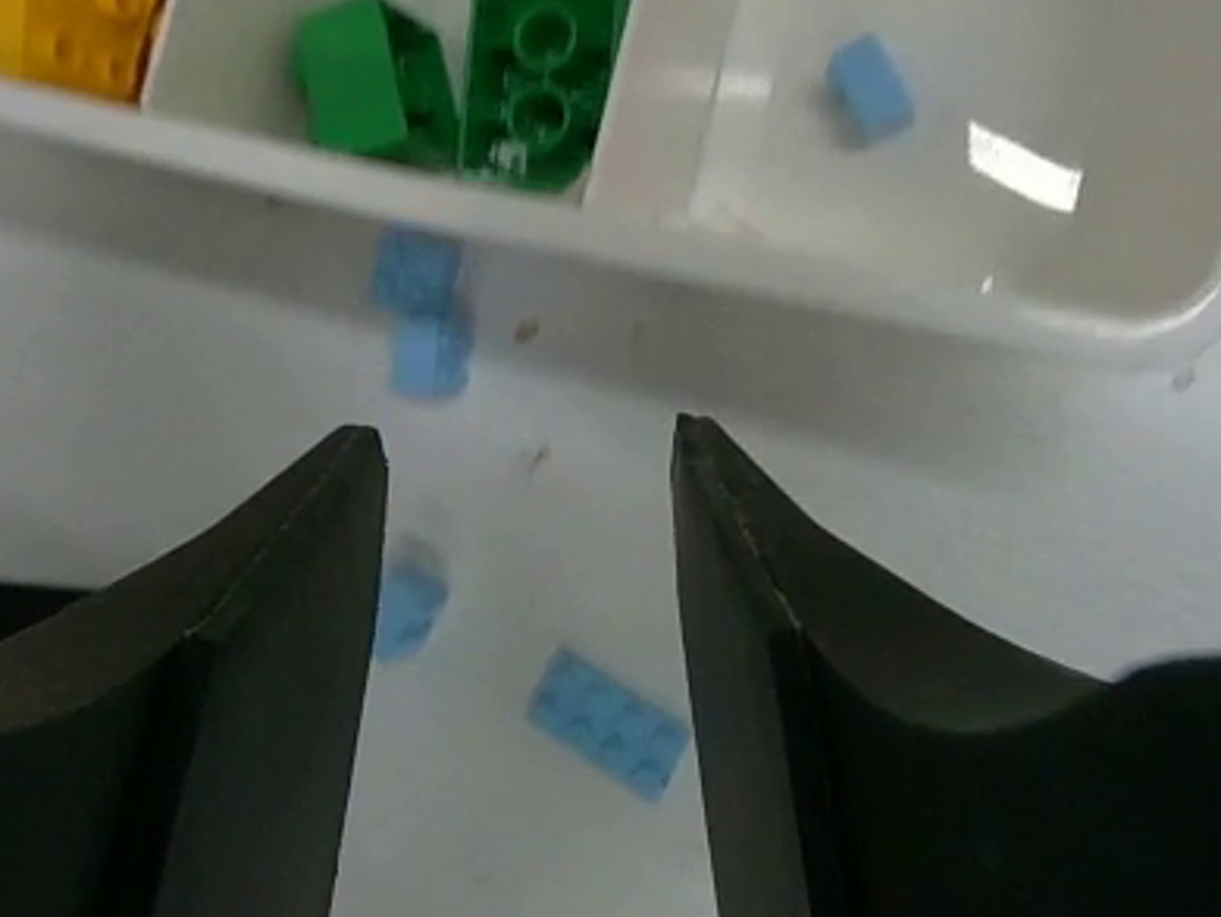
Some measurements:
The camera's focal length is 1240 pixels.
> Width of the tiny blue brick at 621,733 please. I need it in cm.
1.7 centimeters
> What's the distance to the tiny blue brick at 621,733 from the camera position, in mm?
247 millimeters
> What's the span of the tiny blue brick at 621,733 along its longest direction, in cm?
3.2 centimeters
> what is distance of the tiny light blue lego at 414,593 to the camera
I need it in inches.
10.3 inches
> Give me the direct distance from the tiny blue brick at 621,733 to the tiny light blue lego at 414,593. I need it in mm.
51 millimeters
